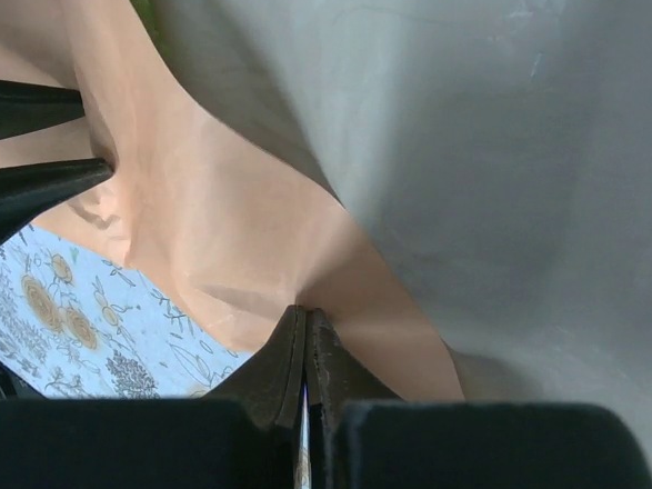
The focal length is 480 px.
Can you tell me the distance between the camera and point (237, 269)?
0.486 feet

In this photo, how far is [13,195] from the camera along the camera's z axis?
0.436 ft

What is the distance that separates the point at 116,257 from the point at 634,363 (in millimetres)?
177

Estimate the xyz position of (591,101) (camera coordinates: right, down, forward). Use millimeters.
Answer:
(48, -26, 88)

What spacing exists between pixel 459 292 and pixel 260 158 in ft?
0.205

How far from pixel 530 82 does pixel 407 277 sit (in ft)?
0.179

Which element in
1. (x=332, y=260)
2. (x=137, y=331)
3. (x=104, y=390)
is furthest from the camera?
(x=104, y=390)

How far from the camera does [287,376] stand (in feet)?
0.289

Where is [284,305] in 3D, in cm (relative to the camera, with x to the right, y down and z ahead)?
(-1.3, 1.9, 14.8)

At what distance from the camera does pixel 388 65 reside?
0.106m

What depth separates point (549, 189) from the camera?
0.321ft

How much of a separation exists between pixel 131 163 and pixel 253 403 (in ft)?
0.366

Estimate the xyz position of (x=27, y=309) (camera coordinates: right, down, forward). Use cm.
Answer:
(-19.4, 4.2, 30.2)

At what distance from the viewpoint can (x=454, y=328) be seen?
0.124 m

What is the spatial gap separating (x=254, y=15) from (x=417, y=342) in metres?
0.093

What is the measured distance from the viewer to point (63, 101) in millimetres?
152

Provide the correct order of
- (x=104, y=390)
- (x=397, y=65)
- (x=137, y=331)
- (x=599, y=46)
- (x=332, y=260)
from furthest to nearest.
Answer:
1. (x=104, y=390)
2. (x=137, y=331)
3. (x=332, y=260)
4. (x=397, y=65)
5. (x=599, y=46)

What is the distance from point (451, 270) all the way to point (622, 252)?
0.036m

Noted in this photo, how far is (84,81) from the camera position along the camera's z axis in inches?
5.81

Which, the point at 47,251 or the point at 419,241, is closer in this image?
the point at 419,241

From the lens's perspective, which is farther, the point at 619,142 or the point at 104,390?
the point at 104,390

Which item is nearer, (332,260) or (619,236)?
(619,236)

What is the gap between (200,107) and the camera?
0.132 m
